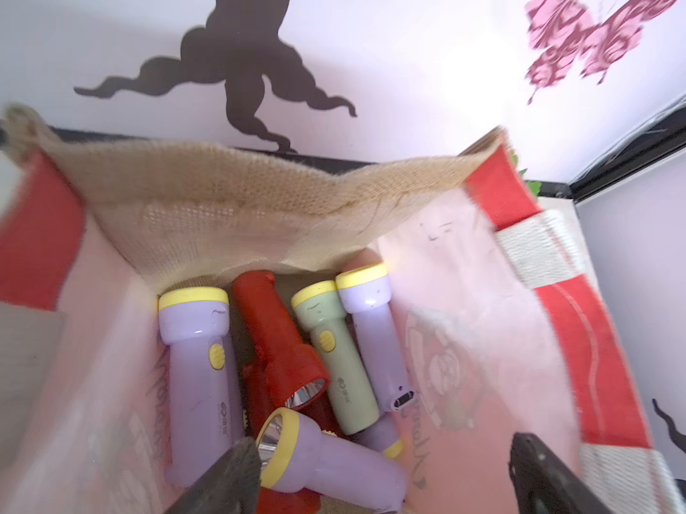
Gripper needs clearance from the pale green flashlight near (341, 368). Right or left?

right

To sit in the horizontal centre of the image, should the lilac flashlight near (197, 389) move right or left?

right

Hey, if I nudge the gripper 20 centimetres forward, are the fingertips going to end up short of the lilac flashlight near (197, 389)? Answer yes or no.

No.

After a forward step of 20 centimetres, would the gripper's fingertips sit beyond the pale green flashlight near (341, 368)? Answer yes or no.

Yes.

